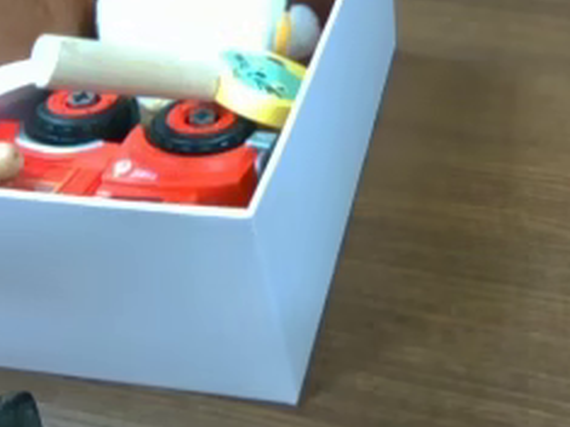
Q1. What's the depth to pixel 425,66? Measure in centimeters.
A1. roughly 36.9 centimeters

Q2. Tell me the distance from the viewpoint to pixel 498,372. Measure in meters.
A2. roughly 0.259 meters

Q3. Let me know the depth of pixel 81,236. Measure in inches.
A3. roughly 8.5 inches

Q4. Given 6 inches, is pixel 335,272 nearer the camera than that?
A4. no

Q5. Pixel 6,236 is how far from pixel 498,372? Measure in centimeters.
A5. roughly 15.4 centimeters

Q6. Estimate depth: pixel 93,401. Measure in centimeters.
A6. roughly 27.8 centimeters

